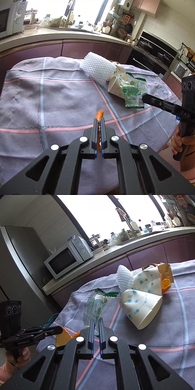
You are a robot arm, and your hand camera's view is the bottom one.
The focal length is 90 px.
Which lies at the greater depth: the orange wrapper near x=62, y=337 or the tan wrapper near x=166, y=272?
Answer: The tan wrapper.
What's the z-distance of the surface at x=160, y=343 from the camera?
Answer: Around 4.4 inches.
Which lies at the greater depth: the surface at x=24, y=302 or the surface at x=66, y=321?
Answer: The surface at x=24, y=302.
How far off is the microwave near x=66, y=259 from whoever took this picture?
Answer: Around 32.0 inches.
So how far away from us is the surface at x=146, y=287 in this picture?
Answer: Around 8.2 inches.
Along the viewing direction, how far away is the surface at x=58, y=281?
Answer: Around 29.5 inches.
